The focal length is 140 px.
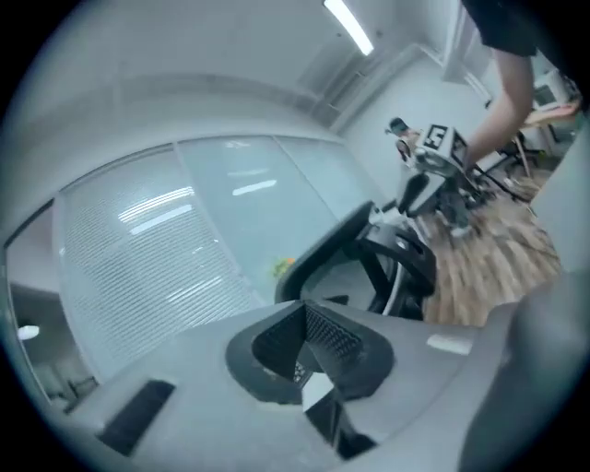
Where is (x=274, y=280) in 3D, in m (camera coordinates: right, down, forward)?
(-0.147, 0.297, 0.866)

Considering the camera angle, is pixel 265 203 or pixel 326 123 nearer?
pixel 265 203

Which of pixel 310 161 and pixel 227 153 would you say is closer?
pixel 227 153

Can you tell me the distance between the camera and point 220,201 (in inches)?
34.41

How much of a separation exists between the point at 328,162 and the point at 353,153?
1542 mm

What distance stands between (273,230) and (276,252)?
0.168 metres

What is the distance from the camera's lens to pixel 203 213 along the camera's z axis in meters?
0.784

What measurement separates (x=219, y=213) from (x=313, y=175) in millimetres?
1161

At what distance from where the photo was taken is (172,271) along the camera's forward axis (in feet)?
1.919

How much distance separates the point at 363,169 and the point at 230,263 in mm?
3220

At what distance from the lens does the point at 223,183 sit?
3.054 ft

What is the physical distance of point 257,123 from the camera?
144.6 centimetres

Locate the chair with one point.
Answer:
[395, 258]

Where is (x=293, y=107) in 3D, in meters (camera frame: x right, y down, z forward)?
(-0.072, -2.662, 2.301)

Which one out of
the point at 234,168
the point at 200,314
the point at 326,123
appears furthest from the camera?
the point at 326,123

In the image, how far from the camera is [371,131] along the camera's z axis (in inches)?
99.81

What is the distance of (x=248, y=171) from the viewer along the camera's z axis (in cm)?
109.5

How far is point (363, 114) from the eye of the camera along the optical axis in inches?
98.10
